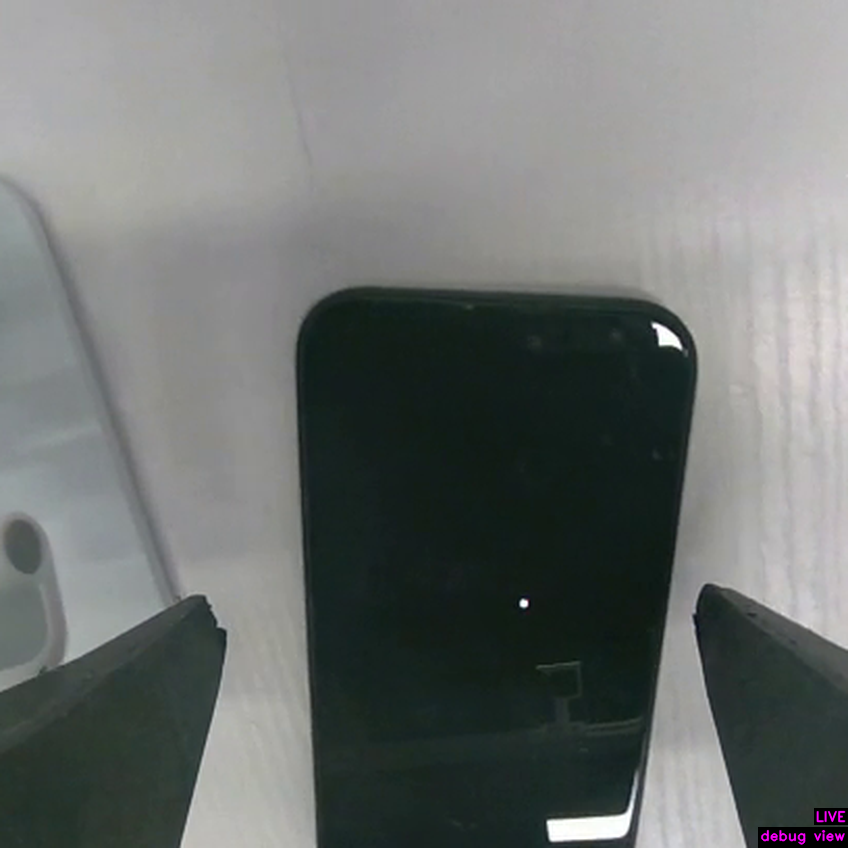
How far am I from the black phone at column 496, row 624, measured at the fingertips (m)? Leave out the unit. 0.015
